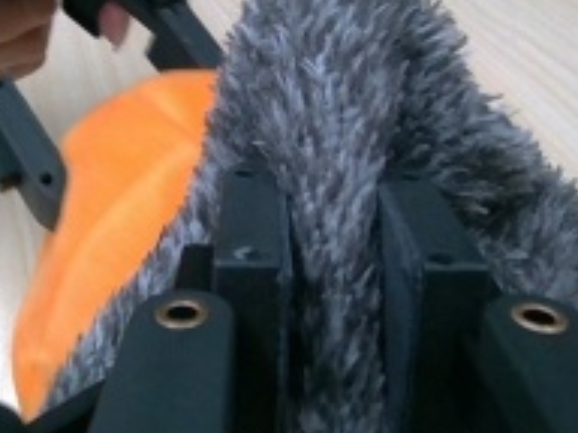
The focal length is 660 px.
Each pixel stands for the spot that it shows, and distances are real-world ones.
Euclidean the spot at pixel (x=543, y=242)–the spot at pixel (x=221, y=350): 65 mm
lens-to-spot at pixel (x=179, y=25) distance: 179 mm
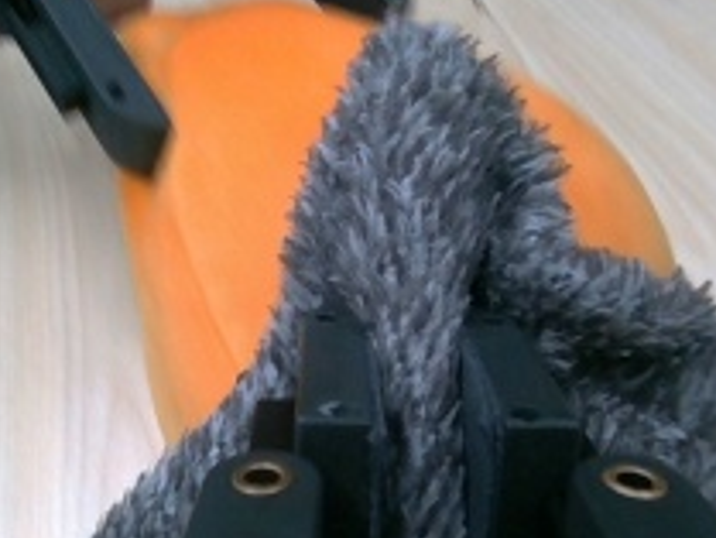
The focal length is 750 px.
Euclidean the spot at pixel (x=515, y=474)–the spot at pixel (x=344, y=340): 26 mm
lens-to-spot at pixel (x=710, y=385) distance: 95 mm
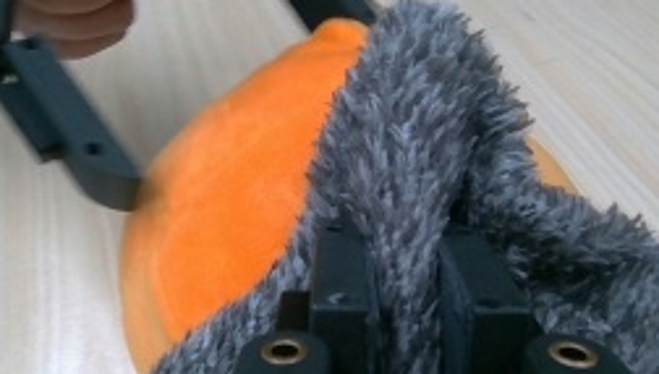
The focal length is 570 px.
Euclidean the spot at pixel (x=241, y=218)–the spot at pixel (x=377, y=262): 40 mm
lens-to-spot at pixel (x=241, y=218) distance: 116 mm
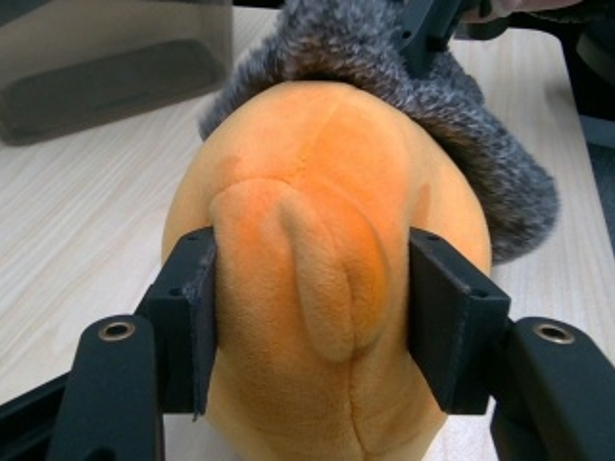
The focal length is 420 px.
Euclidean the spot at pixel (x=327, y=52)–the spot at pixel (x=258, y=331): 84 mm
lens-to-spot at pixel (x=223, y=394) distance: 93 mm
